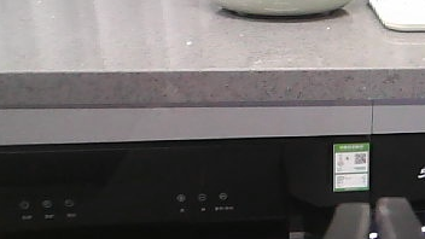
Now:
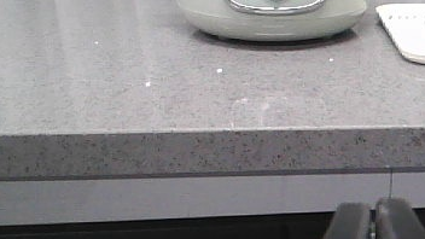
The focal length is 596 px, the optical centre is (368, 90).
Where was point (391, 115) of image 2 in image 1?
[372, 62]
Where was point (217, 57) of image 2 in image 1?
[239, 26]
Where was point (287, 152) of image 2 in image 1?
[296, 87]
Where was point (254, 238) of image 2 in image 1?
[270, 154]
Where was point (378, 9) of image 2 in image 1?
out of view
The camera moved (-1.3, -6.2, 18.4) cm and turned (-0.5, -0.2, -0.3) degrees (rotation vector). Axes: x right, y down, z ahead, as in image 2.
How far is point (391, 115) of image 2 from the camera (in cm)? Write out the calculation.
Match in image 1: (372, 62)
Lens distortion: small
Corrected for the turn = (372, 62) rotated by (0.5, 0.2, 0.3) degrees = (374, 57)
Parallax in y = 57 - 115 = -58 px
Pixels from centre = 57 - 90 = -33 px
Depth = (focal length * move down - pixels from centre * move ahead) / parallax = (596 * (-6.2) - (-33) * 18.4) / (-58) = (-3695.2 - (-607.2)) / (-58) = -3088 / (-58) = 53.2 cm
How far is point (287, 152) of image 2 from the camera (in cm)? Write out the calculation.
Match in image 1: (296, 87)
Lens distortion: small
Corrected for the turn = (296, 87) rotated by (0.5, 0.2, 0.3) degrees = (298, 81)
Parallax in y = 81 - 152 = -71 px
Pixels from centre = 81 - 90 = -9 px
Depth = (focal length * move down - pixels from centre * move ahead) / parallax = (596 * (-6.2) - (-9) * 18.4) / (-71) = (-3695.2 - (-165.6)) / (-71) = -3529.6 / (-71) = 49.7 cm
